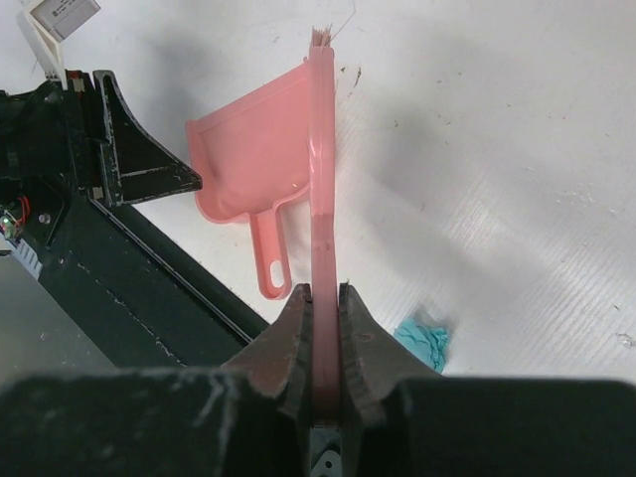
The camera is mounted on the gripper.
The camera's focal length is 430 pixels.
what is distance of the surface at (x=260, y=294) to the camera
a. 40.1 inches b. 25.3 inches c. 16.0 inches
c

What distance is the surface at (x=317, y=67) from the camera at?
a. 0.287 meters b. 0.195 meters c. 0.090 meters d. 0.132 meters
d

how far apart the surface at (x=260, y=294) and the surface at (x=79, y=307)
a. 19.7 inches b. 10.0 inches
b

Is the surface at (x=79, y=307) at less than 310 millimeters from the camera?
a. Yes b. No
b

